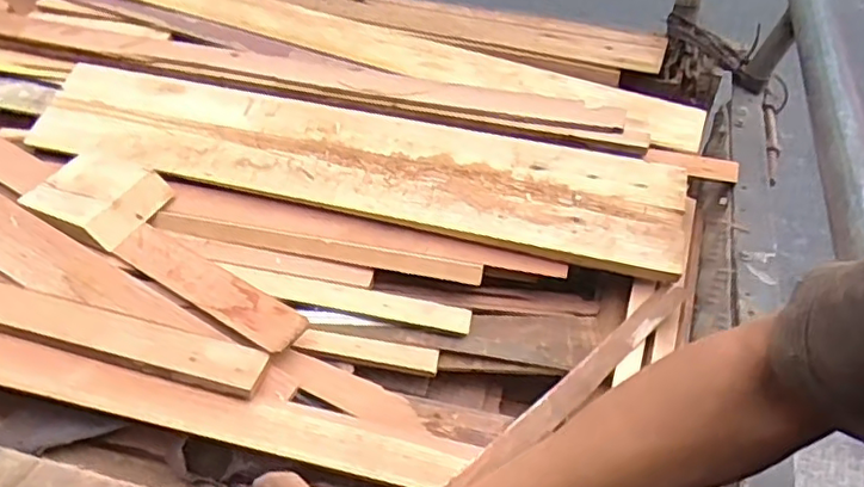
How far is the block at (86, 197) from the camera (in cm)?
73.7
